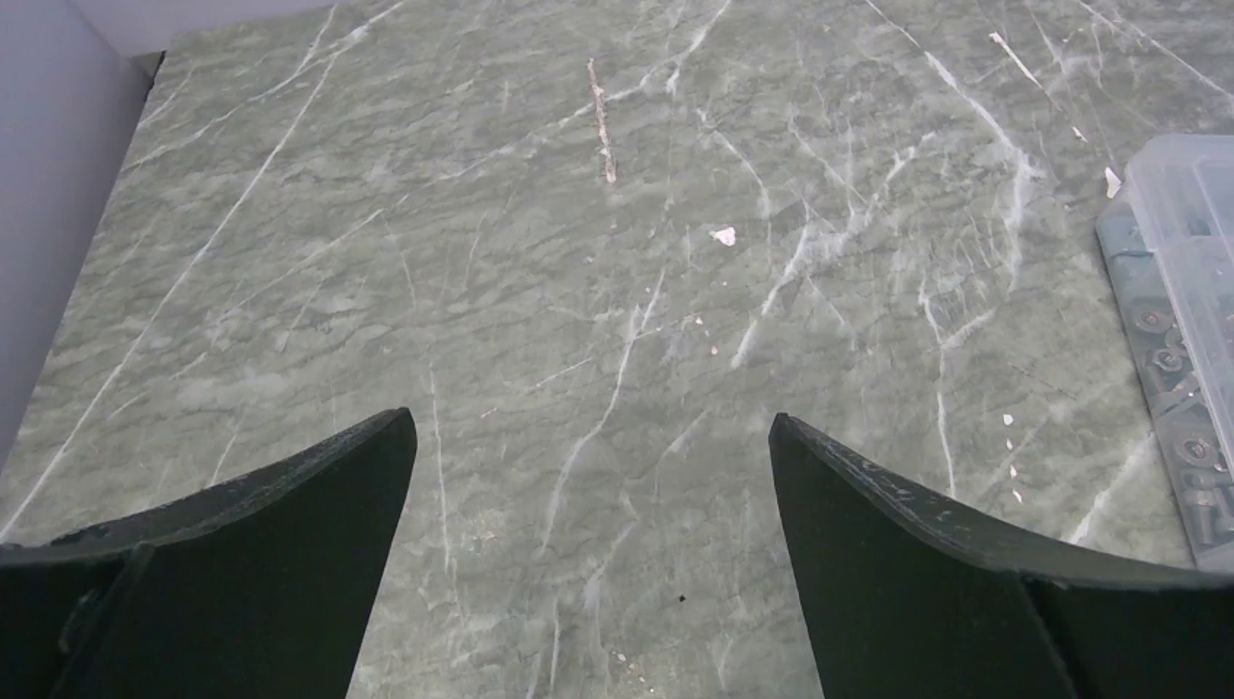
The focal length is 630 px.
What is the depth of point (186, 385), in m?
0.278
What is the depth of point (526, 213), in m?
0.310
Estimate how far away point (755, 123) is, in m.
0.327
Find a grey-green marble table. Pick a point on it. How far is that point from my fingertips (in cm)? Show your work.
Where the fingertips would meet: at (589, 427), depth ≈ 14.9 cm
Grey-green marble table: at (582, 219), depth ≈ 30.5 cm
Ahead = object depth − fingertip depth = 30.5 − 14.9 = 15.6 cm
Right of the fingertips ≈ -1.0 cm
Down from the fingertips ≈ -8.2 cm
Distance = √(ahead² + right² + down²) = √(15.6² + (-1.0)² + (-8.2)²) = 17.7 cm
